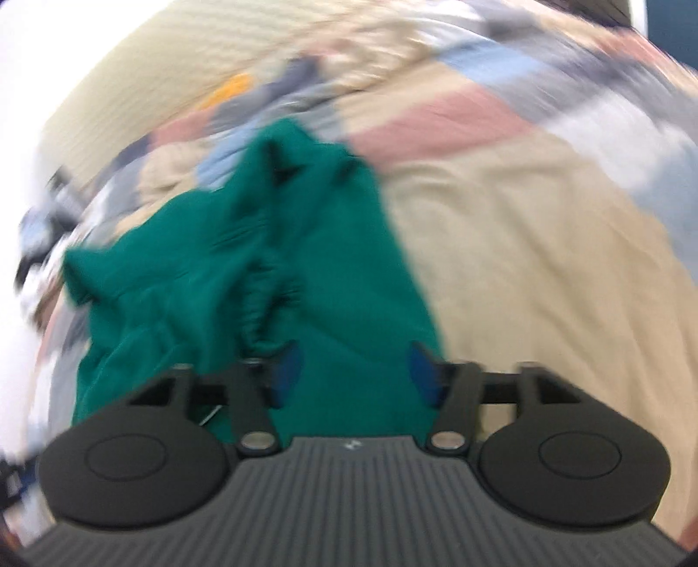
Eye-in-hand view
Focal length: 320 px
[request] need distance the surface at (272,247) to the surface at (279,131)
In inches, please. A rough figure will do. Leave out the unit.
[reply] 6
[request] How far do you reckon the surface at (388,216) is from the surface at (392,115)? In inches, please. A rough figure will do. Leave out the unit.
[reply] 11
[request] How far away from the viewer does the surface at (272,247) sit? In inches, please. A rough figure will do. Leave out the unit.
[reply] 14
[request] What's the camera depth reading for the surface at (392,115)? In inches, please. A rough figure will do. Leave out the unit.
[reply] 20
